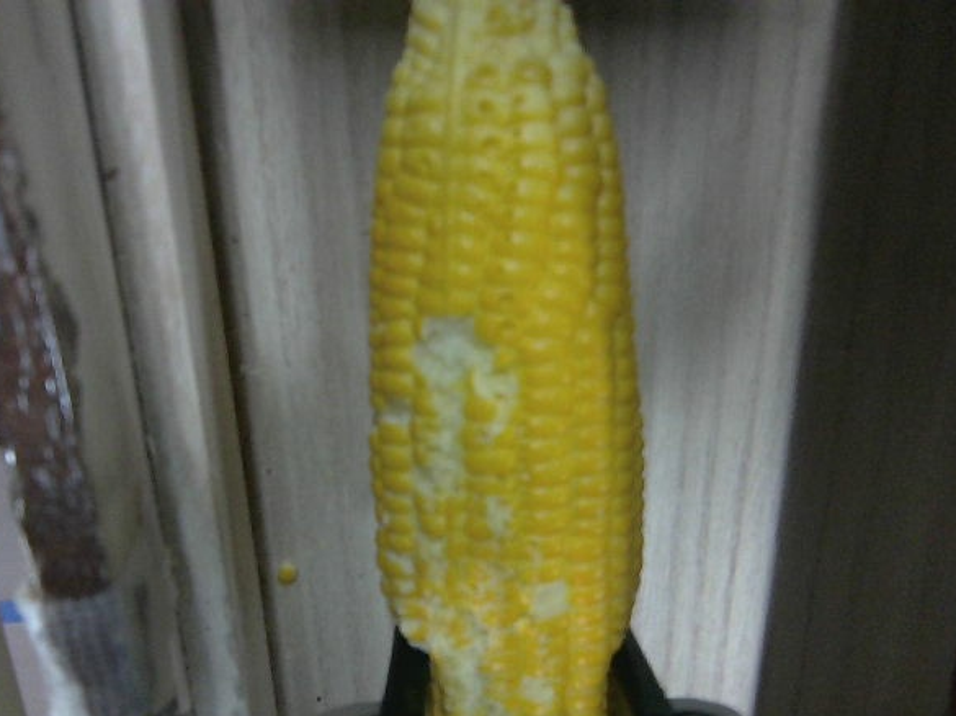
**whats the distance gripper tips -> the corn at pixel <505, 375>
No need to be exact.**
I'd put it at 8 centimeters.

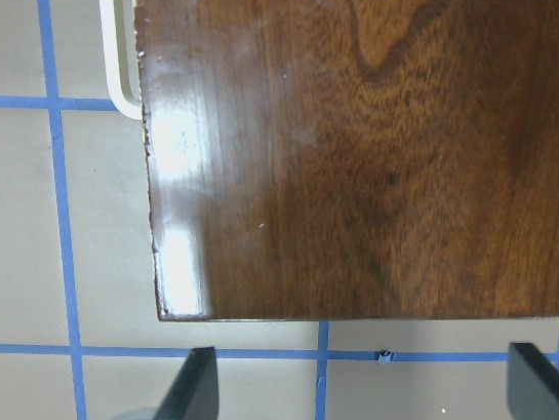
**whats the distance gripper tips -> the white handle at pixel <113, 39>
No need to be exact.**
I'd put it at 21 centimeters.

